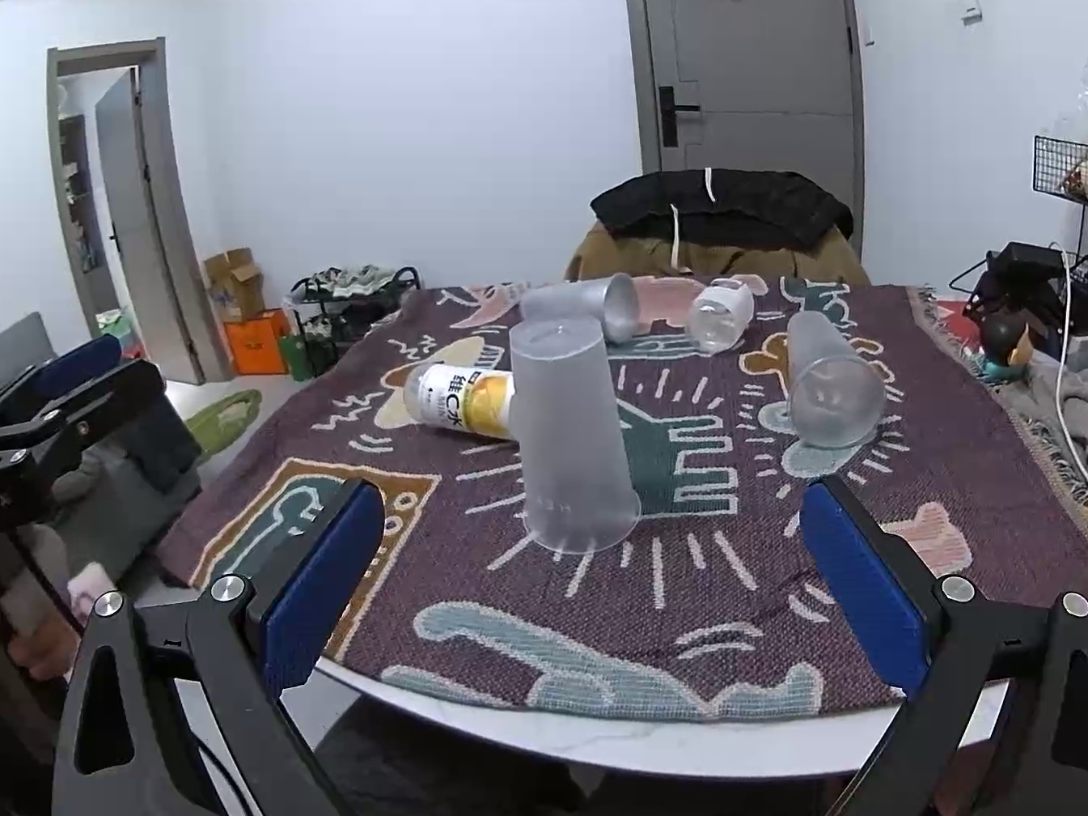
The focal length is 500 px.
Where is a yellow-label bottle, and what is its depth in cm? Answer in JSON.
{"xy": [466, 401], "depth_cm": 43.4}
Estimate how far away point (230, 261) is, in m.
2.24
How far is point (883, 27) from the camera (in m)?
1.23
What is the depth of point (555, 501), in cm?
31.4
